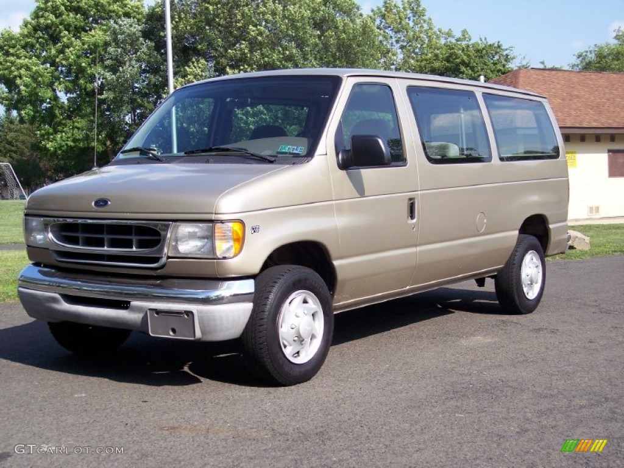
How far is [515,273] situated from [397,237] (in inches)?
84.3

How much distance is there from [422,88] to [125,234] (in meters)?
2.99

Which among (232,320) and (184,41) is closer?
(232,320)

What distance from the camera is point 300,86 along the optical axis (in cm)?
615

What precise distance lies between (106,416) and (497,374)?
269 centimetres

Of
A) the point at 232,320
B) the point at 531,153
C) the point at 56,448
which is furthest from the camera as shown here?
the point at 531,153

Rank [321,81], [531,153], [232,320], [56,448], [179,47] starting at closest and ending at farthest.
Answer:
[56,448] < [232,320] < [321,81] < [531,153] < [179,47]

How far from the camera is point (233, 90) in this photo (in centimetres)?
649

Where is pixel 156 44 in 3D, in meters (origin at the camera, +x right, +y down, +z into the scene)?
(-8.30, -10.12, 43.22)

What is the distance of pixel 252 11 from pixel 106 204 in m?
36.1

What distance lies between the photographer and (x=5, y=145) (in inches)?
3113

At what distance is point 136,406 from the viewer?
4.88 meters

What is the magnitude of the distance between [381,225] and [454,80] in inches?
83.0

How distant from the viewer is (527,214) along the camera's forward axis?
26.1ft

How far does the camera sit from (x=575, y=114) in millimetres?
24188

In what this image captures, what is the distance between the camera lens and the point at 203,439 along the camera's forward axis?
14.0 feet

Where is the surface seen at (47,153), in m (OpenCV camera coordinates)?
(-16.76, -5.07, 51.31)

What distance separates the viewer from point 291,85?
20.3ft

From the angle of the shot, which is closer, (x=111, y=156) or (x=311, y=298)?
(x=311, y=298)

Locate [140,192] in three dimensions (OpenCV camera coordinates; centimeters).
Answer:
(-109, -26, 514)

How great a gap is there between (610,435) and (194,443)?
88.5 inches

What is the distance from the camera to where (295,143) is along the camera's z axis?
578cm

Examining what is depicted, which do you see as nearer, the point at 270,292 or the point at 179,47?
the point at 270,292
